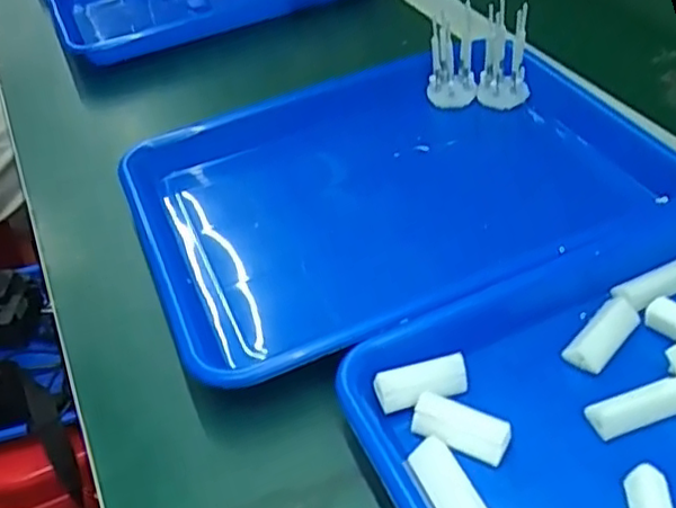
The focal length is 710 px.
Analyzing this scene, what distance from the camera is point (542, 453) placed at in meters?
0.340

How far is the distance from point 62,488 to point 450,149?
49.5cm

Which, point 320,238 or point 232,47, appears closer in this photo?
point 320,238

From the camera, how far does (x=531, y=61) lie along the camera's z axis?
1.799 ft

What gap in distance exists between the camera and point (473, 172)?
50.7cm

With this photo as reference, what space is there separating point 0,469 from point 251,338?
1.406 ft

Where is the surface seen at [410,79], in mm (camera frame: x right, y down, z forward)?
(57, -138, 567)

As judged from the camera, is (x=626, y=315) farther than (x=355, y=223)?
No

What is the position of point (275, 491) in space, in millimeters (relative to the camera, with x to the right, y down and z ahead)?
(-30, 115, 342)

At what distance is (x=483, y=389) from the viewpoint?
36.8 cm

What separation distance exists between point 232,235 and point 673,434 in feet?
0.941

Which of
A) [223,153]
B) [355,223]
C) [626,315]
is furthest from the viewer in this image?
[223,153]

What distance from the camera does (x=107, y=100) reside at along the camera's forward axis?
713 mm

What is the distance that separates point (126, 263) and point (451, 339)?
0.548 meters

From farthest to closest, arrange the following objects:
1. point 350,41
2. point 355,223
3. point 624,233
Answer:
point 350,41
point 355,223
point 624,233

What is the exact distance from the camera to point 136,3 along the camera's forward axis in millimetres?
873

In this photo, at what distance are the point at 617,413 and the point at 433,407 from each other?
0.086 m

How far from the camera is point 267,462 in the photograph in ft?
1.171

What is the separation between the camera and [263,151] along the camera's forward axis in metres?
0.549

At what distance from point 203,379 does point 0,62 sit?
0.851 meters

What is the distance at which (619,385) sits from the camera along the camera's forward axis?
0.358m

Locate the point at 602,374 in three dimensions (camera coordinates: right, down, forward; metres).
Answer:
(0.135, 0.062, 0.365)
